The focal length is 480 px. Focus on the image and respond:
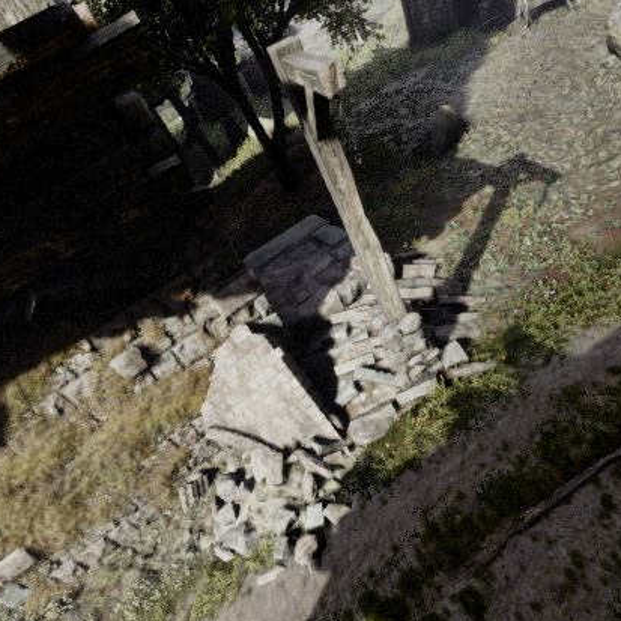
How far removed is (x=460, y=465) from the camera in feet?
19.1

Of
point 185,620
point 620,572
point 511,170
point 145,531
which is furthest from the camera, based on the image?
point 511,170

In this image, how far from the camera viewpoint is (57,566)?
7.75 metres

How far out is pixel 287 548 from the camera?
613cm

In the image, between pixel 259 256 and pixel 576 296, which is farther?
pixel 259 256

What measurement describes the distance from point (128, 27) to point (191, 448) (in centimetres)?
588

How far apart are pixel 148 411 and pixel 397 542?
13.6 feet

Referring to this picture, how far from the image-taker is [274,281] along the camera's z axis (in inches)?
389

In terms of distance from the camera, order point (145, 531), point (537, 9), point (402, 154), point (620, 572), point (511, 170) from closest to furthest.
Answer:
point (620, 572)
point (145, 531)
point (511, 170)
point (402, 154)
point (537, 9)

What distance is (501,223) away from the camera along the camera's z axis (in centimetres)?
920

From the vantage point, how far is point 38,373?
6.62m

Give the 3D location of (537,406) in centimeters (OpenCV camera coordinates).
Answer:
(295, 125, 586)

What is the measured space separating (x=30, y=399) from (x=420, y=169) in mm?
10235

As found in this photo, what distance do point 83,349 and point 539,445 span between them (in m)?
5.99

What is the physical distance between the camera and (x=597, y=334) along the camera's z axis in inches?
243

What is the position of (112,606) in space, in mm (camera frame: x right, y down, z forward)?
(-3023, 4566, 7321)

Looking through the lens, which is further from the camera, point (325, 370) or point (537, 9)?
point (537, 9)

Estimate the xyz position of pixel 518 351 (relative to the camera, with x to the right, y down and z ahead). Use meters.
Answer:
(3.06, 0.60, 6.75)

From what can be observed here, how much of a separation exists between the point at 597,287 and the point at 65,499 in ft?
28.1

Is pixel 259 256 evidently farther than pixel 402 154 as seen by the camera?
No

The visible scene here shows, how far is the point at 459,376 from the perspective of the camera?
683 centimetres

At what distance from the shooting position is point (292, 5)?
50.6ft

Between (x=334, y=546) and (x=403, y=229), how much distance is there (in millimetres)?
7177
